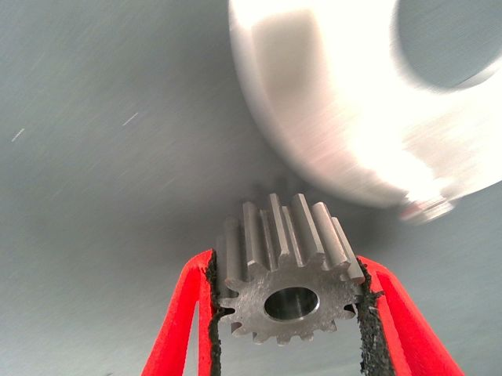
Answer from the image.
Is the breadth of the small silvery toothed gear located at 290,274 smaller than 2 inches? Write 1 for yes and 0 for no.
1
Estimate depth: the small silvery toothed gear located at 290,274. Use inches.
Along the camera's viewing axis, the small silvery toothed gear located at 290,274 is 3 inches out.
